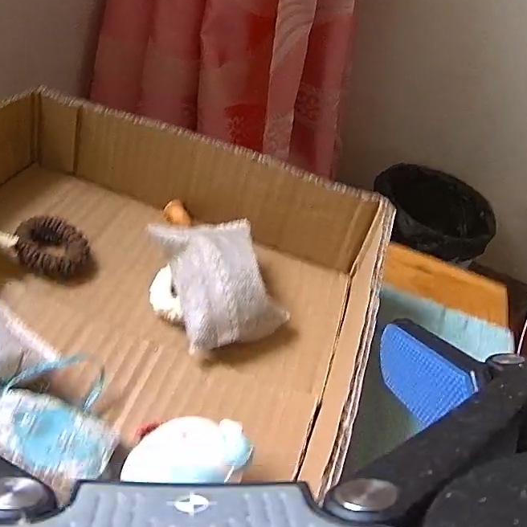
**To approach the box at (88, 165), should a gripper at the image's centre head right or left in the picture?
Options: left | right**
left

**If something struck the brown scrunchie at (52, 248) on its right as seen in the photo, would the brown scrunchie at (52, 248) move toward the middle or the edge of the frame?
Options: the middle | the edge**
the edge

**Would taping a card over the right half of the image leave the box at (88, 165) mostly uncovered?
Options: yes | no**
yes

